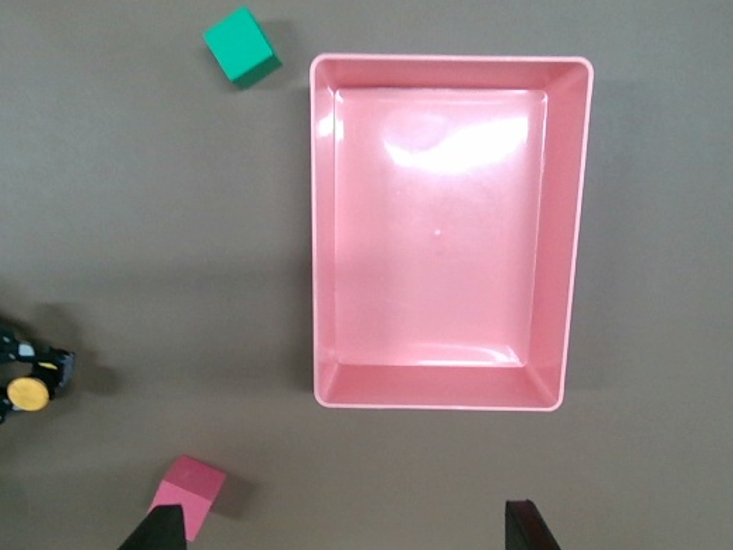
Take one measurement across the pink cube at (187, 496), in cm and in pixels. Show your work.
True size: about 6.2 cm
Edges: (161, 484), (210, 508)
Size in pixels = sqrt((210 - 161)^2 + (508 - 484)^2) = 55 px
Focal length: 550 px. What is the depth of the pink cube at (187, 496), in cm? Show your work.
Distance from the camera = focal length * true size / size in pixels = 550 * 6.2 / 55 = 62.0 cm
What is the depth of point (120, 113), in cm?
57.0
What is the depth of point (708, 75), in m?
0.546
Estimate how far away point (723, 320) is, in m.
0.605
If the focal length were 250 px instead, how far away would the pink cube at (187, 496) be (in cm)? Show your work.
Distance from the camera = focal length * true size / size in pixels = 250 * 6.2 / 55 = 28.2 cm
